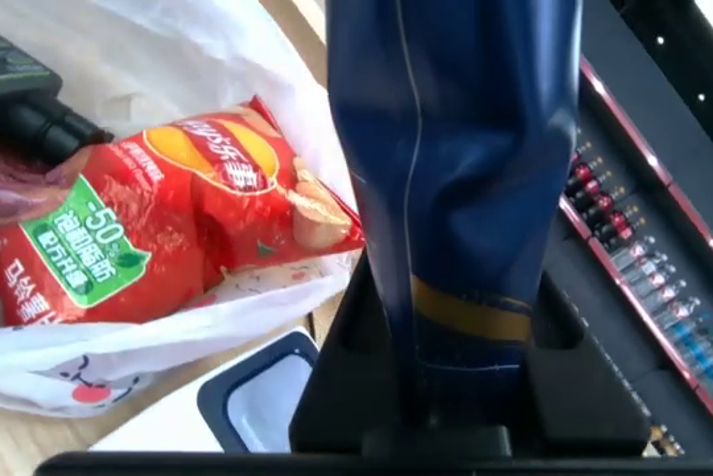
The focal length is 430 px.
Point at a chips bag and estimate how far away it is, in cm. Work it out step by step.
Pixel: (196, 204)
Endpoints: (136, 135), (191, 299)
Size in pixels = √((191 − 136)² + (299 − 135)²) = 173 px
True size ≈ 9.8 cm
Depth = focal length × true size ÷ size in pixels = 430 × 9.8 ÷ 173 = 24.4 cm
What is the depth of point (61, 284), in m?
0.20
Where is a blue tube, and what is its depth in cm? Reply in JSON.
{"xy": [454, 70], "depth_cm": 4.6}
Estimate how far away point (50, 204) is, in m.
0.20
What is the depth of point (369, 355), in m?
0.08
